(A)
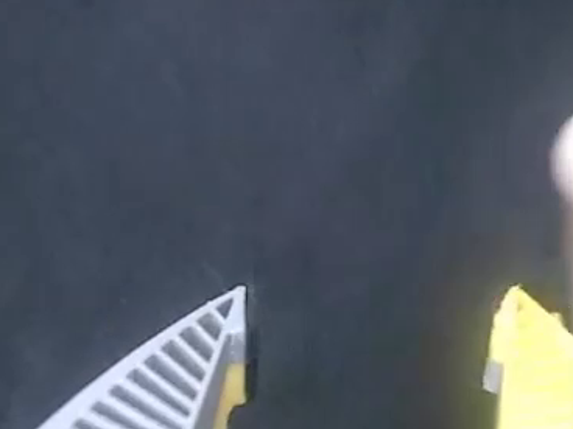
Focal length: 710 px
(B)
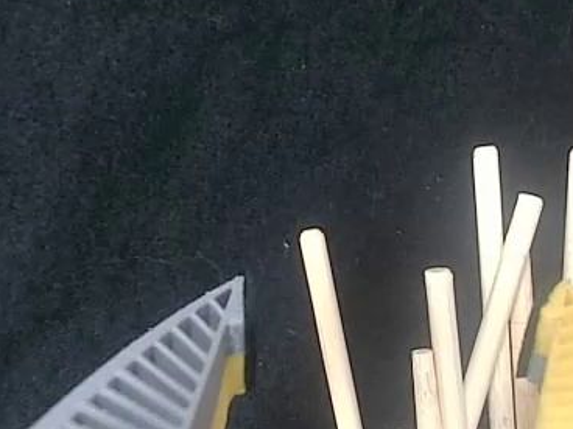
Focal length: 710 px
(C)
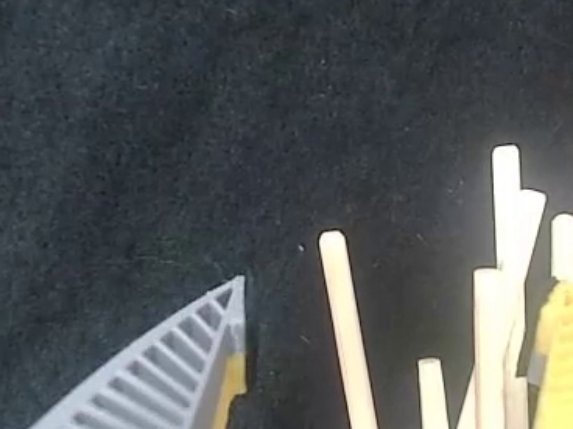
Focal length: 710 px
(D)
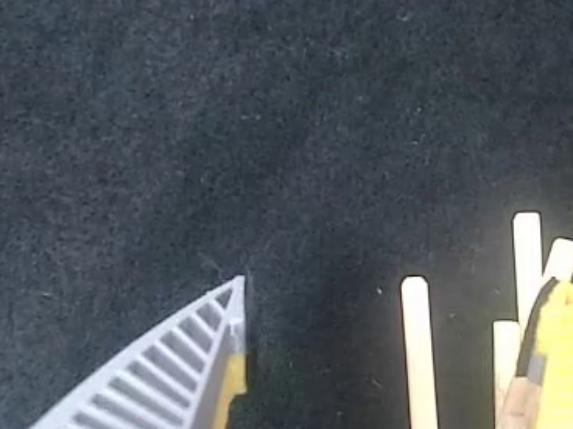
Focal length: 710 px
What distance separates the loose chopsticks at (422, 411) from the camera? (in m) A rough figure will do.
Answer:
0.15
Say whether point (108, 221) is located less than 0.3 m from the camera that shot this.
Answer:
yes
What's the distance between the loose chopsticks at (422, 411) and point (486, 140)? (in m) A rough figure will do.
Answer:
0.06
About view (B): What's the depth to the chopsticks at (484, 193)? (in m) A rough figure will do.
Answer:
0.17
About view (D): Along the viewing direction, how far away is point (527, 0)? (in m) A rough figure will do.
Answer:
0.16
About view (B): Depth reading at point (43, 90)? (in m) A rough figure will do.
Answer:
0.17
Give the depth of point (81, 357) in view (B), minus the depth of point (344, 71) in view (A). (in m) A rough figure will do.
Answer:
-0.09
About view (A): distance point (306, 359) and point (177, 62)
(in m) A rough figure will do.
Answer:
0.12
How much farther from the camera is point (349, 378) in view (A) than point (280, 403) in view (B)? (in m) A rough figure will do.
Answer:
0.07
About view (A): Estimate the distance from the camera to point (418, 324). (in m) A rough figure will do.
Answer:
0.24
